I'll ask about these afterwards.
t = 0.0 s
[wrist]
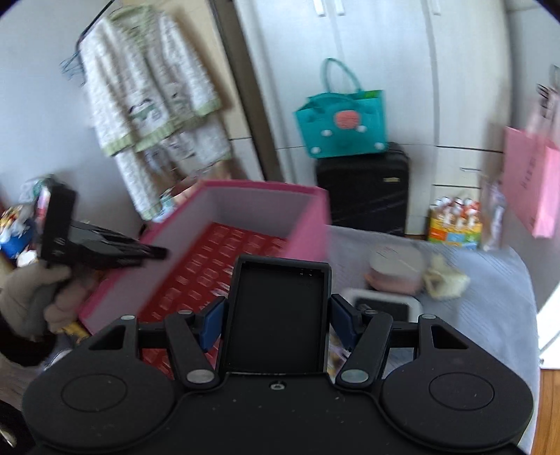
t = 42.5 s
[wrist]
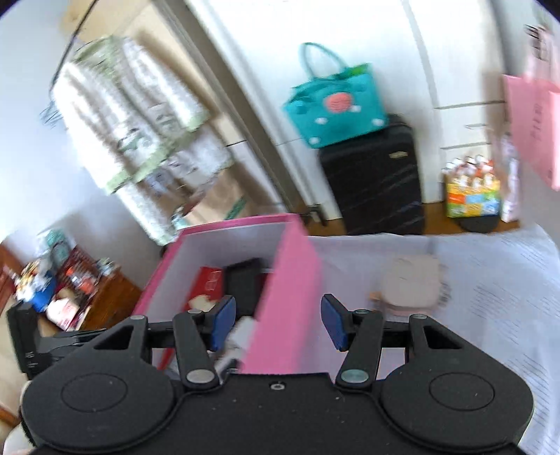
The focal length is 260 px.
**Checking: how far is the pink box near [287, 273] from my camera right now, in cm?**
Roughly 27.5 cm

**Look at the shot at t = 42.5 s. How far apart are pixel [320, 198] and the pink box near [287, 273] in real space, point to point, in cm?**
Roughly 106.1 cm

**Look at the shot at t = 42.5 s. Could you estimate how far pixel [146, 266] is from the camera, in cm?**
Roughly 155.5 cm

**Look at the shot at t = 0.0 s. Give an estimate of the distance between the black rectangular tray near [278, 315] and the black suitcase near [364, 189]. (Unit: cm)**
Roughly 86.8 cm

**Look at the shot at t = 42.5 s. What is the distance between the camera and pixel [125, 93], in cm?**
Roughly 81.3 cm

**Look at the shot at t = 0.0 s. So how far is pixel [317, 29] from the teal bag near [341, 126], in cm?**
Roughly 41.6 cm

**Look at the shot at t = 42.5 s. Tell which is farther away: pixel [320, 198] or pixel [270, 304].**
Pixel [320, 198]

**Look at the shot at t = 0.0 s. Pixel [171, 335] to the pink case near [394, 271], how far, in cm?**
Roughly 26.9 cm

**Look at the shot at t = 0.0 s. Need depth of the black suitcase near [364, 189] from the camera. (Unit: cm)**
Roughly 89.6 cm

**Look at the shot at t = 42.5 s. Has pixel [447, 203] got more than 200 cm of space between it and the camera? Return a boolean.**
False

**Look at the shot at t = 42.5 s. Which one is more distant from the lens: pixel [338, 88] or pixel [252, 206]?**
Pixel [252, 206]

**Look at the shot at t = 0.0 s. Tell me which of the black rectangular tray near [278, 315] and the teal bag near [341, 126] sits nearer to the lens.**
The black rectangular tray

